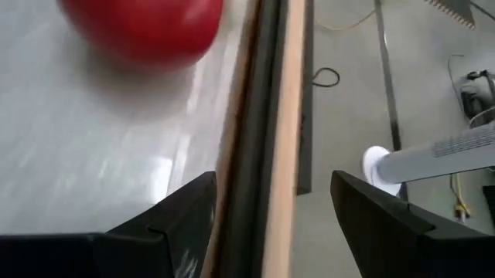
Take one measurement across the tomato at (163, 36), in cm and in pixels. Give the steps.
Actual size ~ 5.4 cm
Endpoints: (84, 36), (216, 36)
Size in pixels = 216 - 84 = 132 px
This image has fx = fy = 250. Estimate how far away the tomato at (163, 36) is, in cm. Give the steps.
Distance from the camera = focal length * actual size / size in pixels = 250 * 5.4 / 132 = 10.2 cm
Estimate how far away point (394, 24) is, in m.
2.031
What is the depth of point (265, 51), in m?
0.169
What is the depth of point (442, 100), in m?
1.966
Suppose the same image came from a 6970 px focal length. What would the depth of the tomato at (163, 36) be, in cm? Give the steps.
Distance from the camera = focal length * actual size / size in pixels = 6970 * 5.4 / 132 = 285.1 cm
